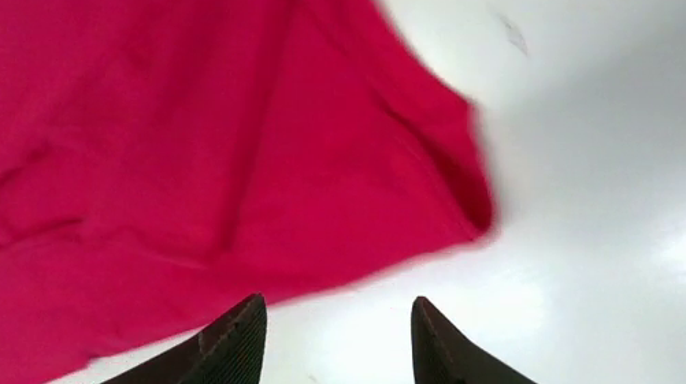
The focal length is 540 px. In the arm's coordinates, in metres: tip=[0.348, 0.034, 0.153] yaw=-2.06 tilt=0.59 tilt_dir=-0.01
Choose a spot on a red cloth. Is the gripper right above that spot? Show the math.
Red cloth: pixel (174, 118)
Where the gripper would land: (427, 187)
Error right in the picture ≈ -0.141 m
Error up in the picture ≈ 0.029 m
Picture right, in the arm's axes = (cos(yaw), sin(yaw)) = (cos(-2.06), sin(-2.06)) = (-0.470, -0.883)
Picture up, in the arm's axes = (-sin(yaw), cos(yaw)) = (0.883, -0.470)
Move = error right × picture right + error up × picture up = -0.141 × (-0.470, -0.883) + 0.029 × (0.883, -0.470) = (0.092, 0.111) m
New position = tip + move = (0.348, 0.034) + (0.092, 0.111) = (0.440, 0.145) m
Distance to move = √(0.092² + 0.111²) = 0.144 m
Lined up (within 0.02 m)? 0.144 ≥ 0.02, so no
